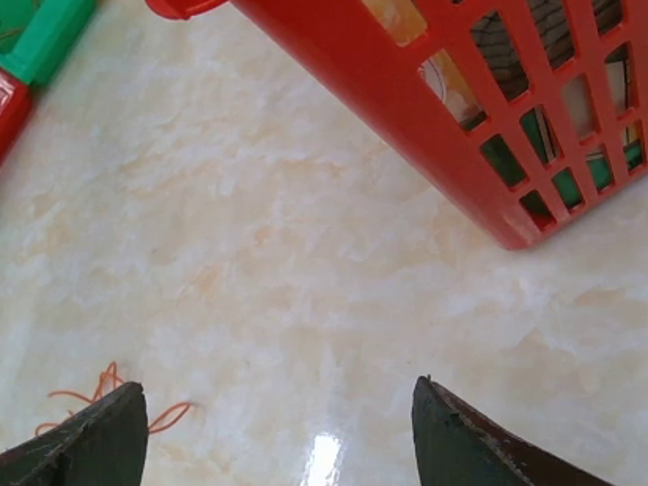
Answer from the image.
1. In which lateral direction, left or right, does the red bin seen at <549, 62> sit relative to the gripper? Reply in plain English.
To bring the tool in line with the red bin seen at <549, 62>, nudge it right.
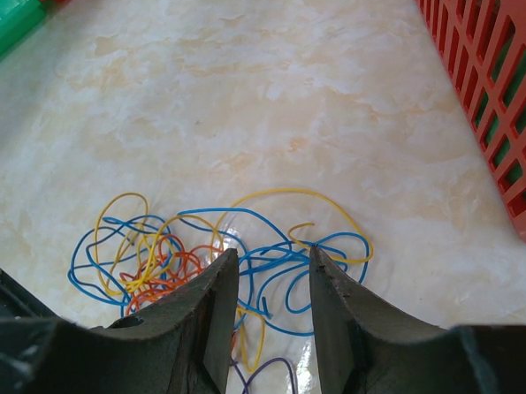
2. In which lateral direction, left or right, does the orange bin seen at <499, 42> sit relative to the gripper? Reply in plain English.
To bring the tool in line with the orange bin, nudge it right.
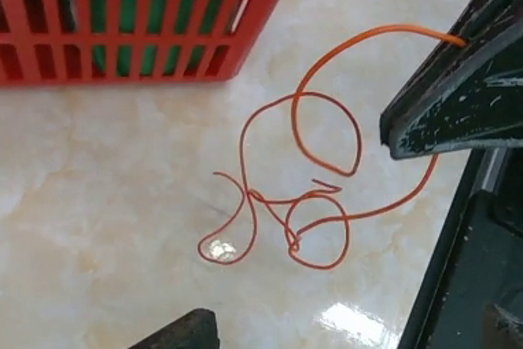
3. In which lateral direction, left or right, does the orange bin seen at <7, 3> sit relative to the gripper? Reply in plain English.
To bring the tool in line with the orange bin, nudge it left.
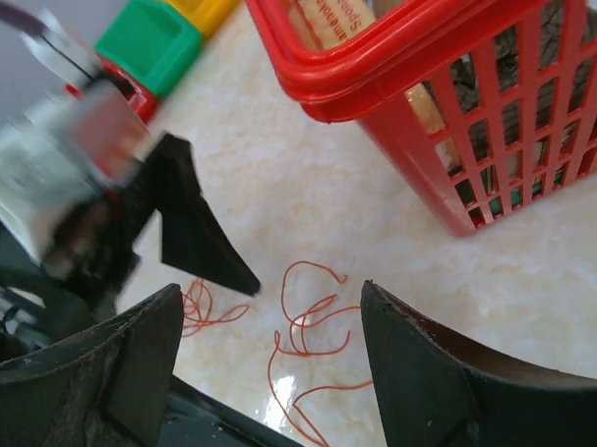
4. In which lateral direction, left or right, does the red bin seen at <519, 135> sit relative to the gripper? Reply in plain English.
To bring the tool in line with the red bin seen at <519, 135>, nudge it right.
